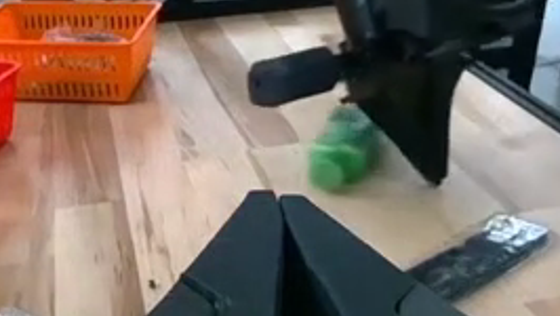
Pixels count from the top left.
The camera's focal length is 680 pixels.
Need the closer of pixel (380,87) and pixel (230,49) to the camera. Pixel (380,87).
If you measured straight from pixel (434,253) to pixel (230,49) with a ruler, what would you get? 16.3 in.
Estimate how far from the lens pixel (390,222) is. 18.7 in.
